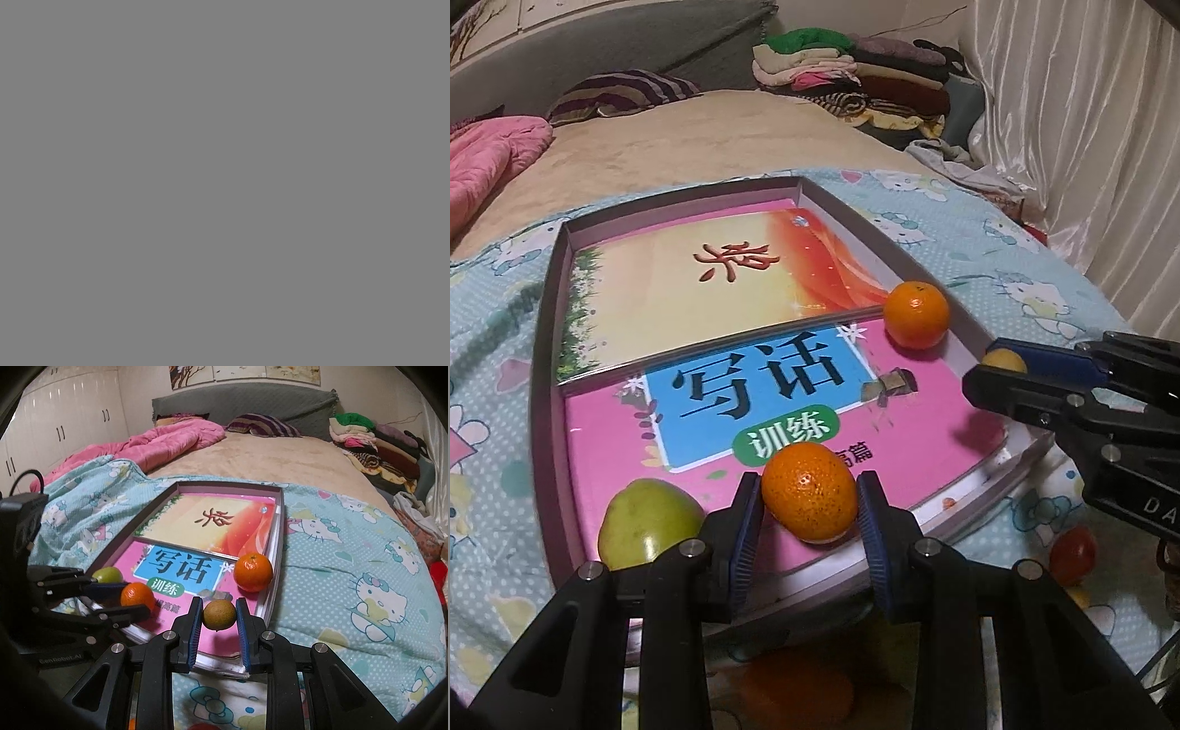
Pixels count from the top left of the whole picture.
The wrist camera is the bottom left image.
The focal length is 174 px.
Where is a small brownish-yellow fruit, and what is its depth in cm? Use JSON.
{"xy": [219, 615], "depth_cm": 10.7}
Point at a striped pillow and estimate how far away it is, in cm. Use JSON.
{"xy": [263, 426], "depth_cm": 101.2}
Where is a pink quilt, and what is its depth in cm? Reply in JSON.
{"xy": [168, 444], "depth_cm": 62.2}
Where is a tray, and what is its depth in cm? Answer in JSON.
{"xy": [281, 523], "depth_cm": 22.2}
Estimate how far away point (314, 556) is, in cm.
20.3
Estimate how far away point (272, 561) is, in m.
0.195
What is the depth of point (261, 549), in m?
0.210
